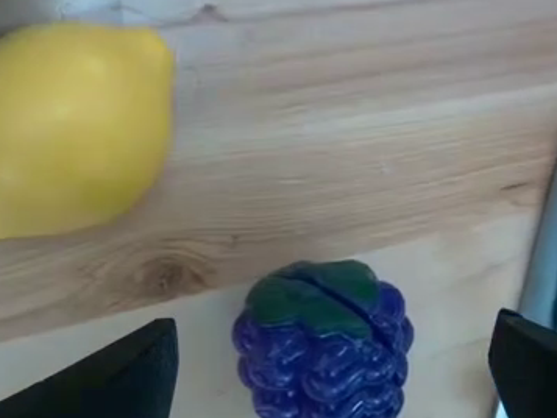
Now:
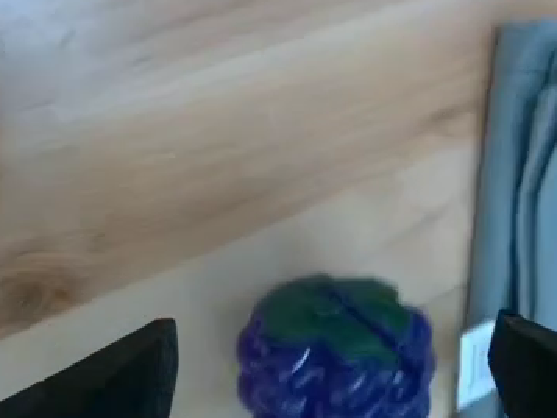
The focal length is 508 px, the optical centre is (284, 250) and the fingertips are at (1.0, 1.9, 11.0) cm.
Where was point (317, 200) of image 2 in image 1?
[408, 237]
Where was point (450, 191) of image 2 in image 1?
[511, 249]
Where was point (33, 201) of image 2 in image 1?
[191, 200]
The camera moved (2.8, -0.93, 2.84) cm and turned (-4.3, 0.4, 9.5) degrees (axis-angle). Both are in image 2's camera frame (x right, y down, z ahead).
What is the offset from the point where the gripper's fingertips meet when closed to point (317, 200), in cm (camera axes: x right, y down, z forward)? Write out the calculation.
Match in image 1: (408, 237)
Lens distortion: small
With the camera's turn undone = (408, 237) rotated by (4.3, -0.4, -9.5) degrees = (398, 179)
Shift in x = 398 - 317 = 81 px
Pixels from centre = 398 - 284 = 114 px
Depth = (focal length * move right - pixels from centre * move ahead) / shift = (508 * 2.8 - 114 * 2.84) / 81 = (1422.4 - 323.76) / 81 = 1098.64 / 81 = 13.6 cm
Right of the camera = (x - centre x) * depth / focal length = (317 - 284) * 13.6 / 508 = 0.9 cm
Down from the camera = (y - centre y) * depth / focal length = (200 - 250) * 13.6 / 508 = -1.3 cm
From the fingertips = (right, down, depth) - fingertips = (0.9, -1.3, 13.6) - (1.0, 1.9, 11.0) = (-0.1, -3.2, 2.6) cm
Between the fingers? no
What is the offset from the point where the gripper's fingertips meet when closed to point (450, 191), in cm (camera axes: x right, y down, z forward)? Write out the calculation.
Match in image 1: (511, 249)
Lens distortion: small
With the camera's turn undone = (511, 249) rotated by (4.3, -0.4, -9.5) degrees = (502, 174)
Shift in x = 502 - 450 = 52 px
Pixels from centre = 502 - 284 = 218 px
Depth = (focal length * move right - pixels from centre * move ahead) / shift = (508 * 2.8 - 218 * 2.84) / 52 = (1422.4 - 619.12) / 52 = 803.28 / 52 = 15.4 cm
Right of the camera = (x - centre x) * depth / focal length = (450 - 284) * 15.4 / 508 = 5.0 cm
Down from the camera = (y - centre y) * depth / focal length = (191 - 250) * 15.4 / 508 = -1.8 cm
From the fingertips = (right, down, depth) - fingertips = (5.0, -1.8, 15.4) - (1.0, 1.9, 11.0) = (4.0, -3.7, 4.4) cm
Between the fingers? no
